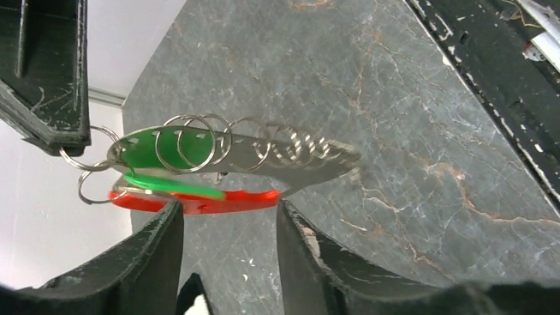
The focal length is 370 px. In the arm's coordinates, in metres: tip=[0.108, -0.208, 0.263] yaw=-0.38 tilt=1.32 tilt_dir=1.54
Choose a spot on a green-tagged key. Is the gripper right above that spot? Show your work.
Green-tagged key: at (156, 146)
Going straight down, the gripper lands at: (485, 232)
Offset right in the image ≈ -0.011 m
Offset up in the image ≈ 0.025 m
Image right, in the arm's axes = (cos(yaw), sin(yaw)) = (cos(-0.38), sin(-0.38)) = (0.929, -0.371)
Image up, in the arm's axes = (-sin(yaw), cos(yaw)) = (0.371, 0.929)
Move = offset right × image right + offset up × image up = -0.011 × (0.929, -0.371) + 0.025 × (0.371, 0.929) = (-0.001, 0.027) m
Target = tip + move = (0.108, -0.208) + (-0.001, 0.027) = (0.107, -0.181) m
Length of the move = √((-0.001)² + 0.027²) = 0.027 m
Lined up (within 0.02 m)? 0.027 ≥ 0.02, so no
